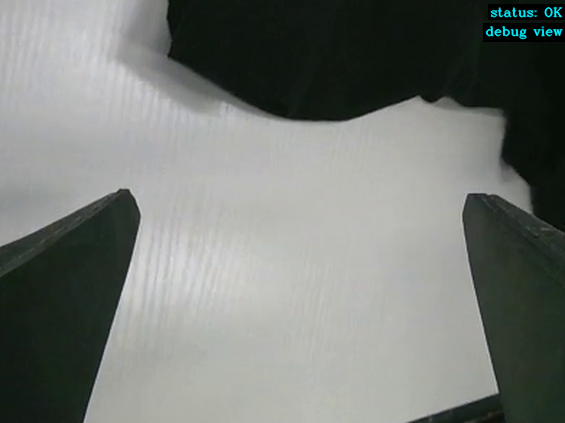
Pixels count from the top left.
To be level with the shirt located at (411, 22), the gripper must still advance 17cm.
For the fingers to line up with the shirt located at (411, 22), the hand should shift 5cm right.
